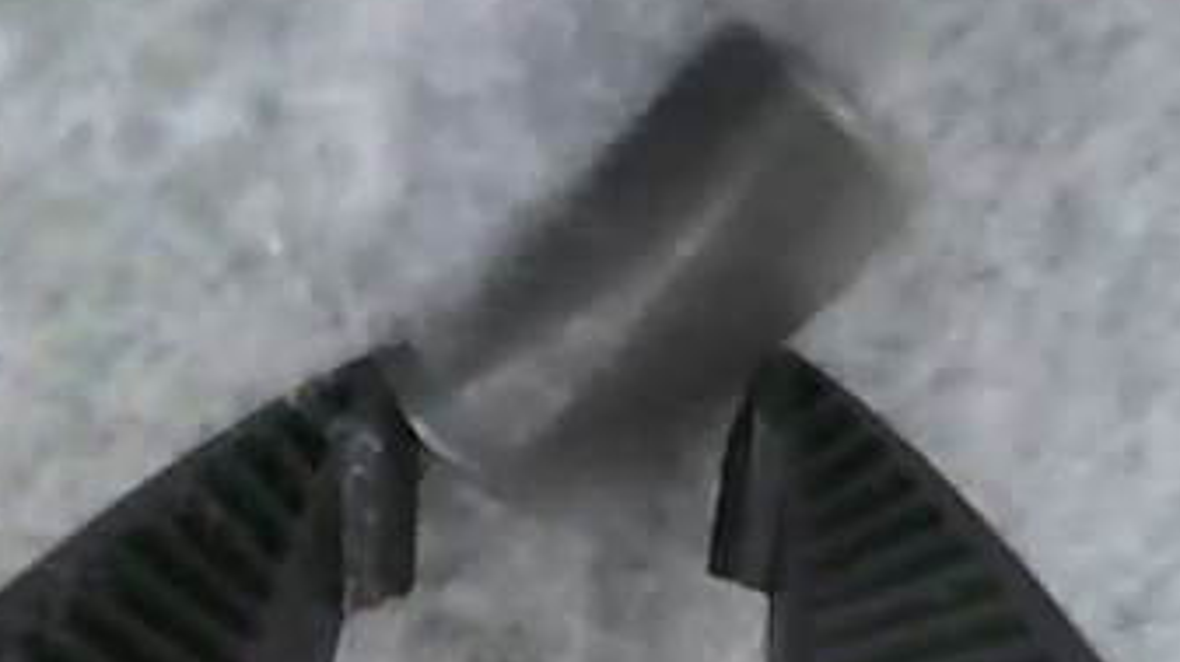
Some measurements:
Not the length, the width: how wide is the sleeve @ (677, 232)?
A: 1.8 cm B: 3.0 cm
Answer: A
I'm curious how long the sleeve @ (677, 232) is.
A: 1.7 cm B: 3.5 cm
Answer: B
